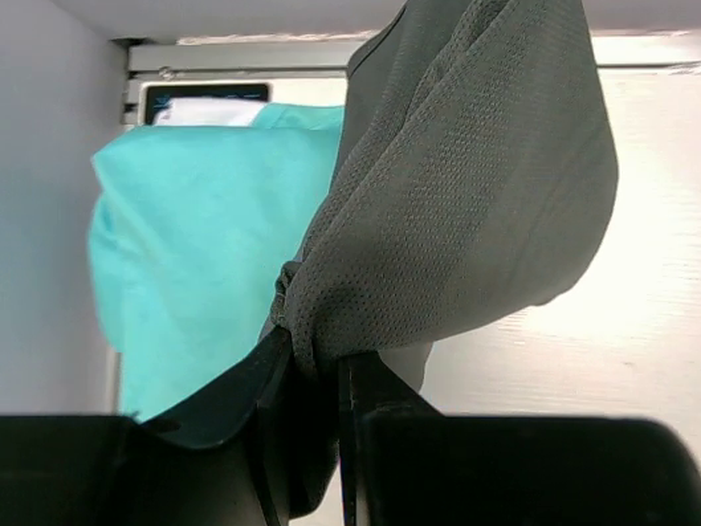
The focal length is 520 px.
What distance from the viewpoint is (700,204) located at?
35.0cm

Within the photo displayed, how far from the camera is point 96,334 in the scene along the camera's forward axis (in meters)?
0.442

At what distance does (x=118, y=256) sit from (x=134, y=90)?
160mm

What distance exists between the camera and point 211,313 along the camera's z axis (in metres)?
0.343

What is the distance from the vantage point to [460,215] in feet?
0.448

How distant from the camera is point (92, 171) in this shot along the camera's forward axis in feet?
1.458

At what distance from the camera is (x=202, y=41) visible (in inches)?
16.90

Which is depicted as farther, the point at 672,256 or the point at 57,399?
the point at 57,399

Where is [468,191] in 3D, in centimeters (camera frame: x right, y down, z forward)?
(3.0, -1.8, 13.6)

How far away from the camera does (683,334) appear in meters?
0.348

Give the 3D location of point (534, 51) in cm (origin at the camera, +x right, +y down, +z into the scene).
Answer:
(4.5, -5.2, 12.9)

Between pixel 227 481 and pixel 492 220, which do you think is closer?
pixel 227 481

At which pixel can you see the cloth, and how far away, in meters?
(469,188), 0.136 meters

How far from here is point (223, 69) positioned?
422 millimetres

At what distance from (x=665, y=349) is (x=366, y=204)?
0.314m

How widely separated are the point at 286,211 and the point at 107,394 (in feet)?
0.779

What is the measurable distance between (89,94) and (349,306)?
1.350 ft

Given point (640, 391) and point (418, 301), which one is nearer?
point (418, 301)
